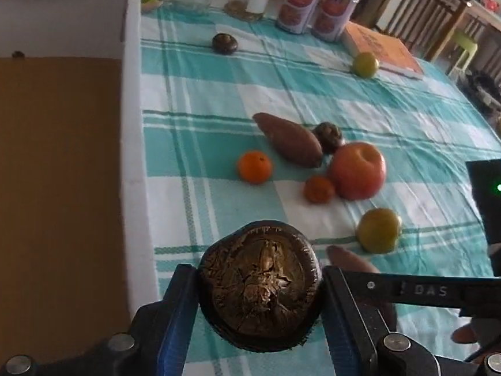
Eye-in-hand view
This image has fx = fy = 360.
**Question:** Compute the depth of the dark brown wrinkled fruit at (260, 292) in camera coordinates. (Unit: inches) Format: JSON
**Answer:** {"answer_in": 3.9}

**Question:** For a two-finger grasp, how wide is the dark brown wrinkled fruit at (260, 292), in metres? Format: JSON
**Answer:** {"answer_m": 0.038}

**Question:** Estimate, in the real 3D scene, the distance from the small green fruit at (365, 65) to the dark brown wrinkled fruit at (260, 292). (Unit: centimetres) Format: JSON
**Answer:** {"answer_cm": 61.5}

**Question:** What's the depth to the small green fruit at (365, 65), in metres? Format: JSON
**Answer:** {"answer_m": 0.621}

